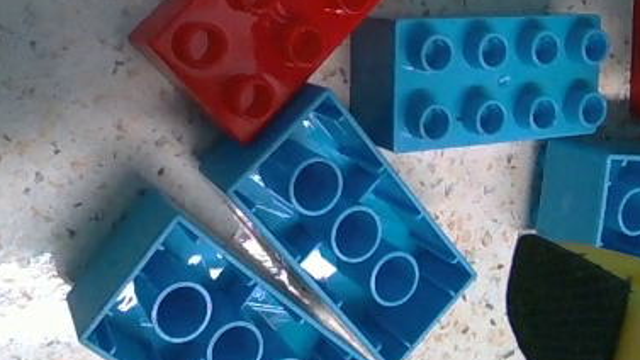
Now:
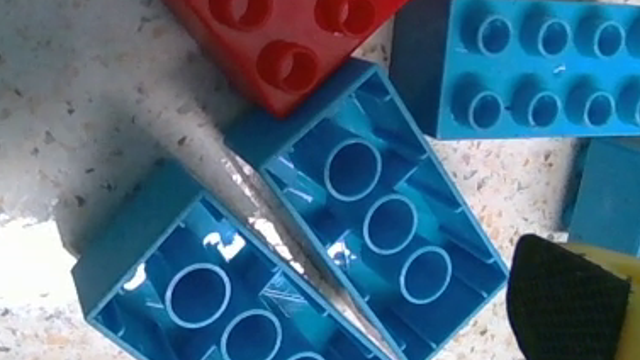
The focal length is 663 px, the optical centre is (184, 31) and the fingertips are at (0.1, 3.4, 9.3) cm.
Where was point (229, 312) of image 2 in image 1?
[211, 326]
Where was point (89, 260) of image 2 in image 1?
[81, 287]
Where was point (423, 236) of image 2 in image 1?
[391, 243]
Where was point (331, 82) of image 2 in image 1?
[290, 108]
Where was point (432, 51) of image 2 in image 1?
[383, 72]
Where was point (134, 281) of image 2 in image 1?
[126, 303]
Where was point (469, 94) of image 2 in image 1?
[419, 108]
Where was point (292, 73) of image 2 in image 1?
[254, 103]
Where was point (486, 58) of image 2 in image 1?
[431, 75]
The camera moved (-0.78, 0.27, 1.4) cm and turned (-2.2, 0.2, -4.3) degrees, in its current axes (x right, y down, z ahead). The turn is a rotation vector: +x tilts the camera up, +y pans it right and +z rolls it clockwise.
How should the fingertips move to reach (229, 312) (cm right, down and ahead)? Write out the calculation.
Same point in image 1: (211, 326)
Lens distortion: small
Without the rotation = (211, 326) rotated by (2.2, -0.2, 4.3) degrees = (187, 297)
Shift in x = 187 - 229 = -42 px
Pixels from centre = 187 - 184 = 3 px
Depth = (focal length * move right - pixels from centre * move ahead) / shift = (663 * (-0.78) - 3 * 1.4) / (-42) = (-517.14 - 4.2) / (-42) = -521.34 / (-42) = 12.4 cm
Right of the camera = (x - centre x) * depth / focal length = (229 - 184) * 12.4 / 663 = 0.8 cm
Down from the camera = (y - centre y) * depth / focal length = (312 - 31) * 12.4 / 663 = 5.3 cm
From the fingertips = (right, down, depth) - fingertips = (0.8, 5.3, 12.4) - (0.1, 3.4, 9.3) = (0.7, 1.9, 3.1) cm
If I closed now, would that point be between the fingertips? no
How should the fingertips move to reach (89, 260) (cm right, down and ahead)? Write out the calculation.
Same point in image 1: (81, 287)
Lens distortion: small
Without the rotation = (81, 287) rotated by (2.2, -0.2, 4.3) degrees = (62, 250)
Shift in x = 62 - 89 = -27 px
Pixels from centre = 62 - 184 = -122 px
Depth = (focal length * move right - pixels from centre * move ahead) / shift = (663 * (-0.78) - (-122) * 1.4) / (-27) = (-517.14 - (-170.8)) / (-27) = -346.34 / (-27) = 12.8 cm
Right of the camera = (x - centre x) * depth / focal length = (89 - 184) * 12.8 / 663 = -1.8 cm
Down from the camera = (y - centre y) * depth / focal length = (260 - 31) * 12.8 / 663 = 4.4 cm
From the fingertips = (right, down, depth) - fingertips = (-1.8, 4.4, 12.8) - (0.1, 3.4, 9.3) = (-1.9, 1.0, 3.5) cm
If I closed now, would that point be between the fingertips? no
